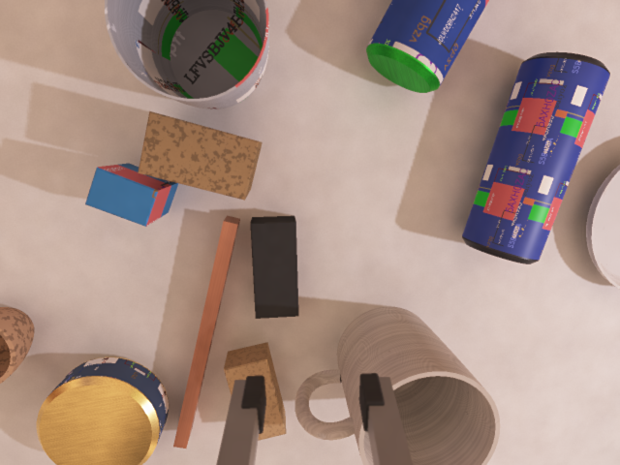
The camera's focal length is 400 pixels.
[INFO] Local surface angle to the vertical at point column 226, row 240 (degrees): 90°
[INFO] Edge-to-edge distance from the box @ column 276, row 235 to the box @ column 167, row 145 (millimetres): 21 mm
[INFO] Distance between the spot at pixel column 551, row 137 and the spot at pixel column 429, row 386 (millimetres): 203 mm
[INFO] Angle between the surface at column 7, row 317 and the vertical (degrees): 10°
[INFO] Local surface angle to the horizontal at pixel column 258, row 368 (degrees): 1°
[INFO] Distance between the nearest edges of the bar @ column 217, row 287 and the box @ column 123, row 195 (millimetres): 40 mm
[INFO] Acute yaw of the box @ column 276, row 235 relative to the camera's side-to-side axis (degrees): 89°
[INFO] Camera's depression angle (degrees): 77°
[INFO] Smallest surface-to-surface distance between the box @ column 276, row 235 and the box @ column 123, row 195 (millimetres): 57 mm
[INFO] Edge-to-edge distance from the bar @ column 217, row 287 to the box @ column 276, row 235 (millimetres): 9 mm
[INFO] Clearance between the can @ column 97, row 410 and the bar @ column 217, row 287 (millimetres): 11 mm
